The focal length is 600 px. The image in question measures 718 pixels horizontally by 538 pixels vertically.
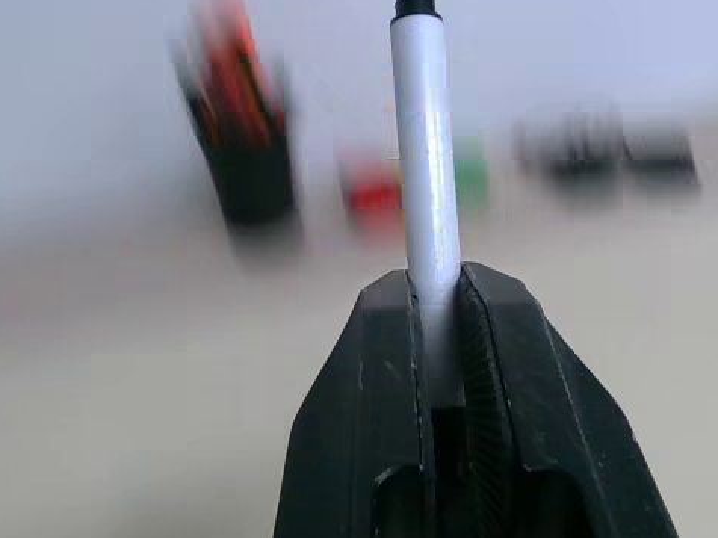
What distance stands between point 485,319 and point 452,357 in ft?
0.047

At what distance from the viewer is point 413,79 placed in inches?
3.82

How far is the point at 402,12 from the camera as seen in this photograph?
0.324ft

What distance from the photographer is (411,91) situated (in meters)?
0.097

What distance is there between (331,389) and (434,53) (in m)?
0.059

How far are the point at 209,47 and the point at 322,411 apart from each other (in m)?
0.444

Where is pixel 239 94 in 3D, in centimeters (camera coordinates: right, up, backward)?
(-8.8, 13.0, -44.2)

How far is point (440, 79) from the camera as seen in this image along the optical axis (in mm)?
98

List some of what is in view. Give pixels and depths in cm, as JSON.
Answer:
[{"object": "white marker", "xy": [425, 173], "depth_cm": 9.5}]

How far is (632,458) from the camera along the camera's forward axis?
0.060 metres

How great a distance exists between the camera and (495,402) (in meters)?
0.064

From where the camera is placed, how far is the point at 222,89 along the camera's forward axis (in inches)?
17.36

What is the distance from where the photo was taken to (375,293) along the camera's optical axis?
0.087 m

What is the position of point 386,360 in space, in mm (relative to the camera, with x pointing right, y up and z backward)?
(3, -11, -71)
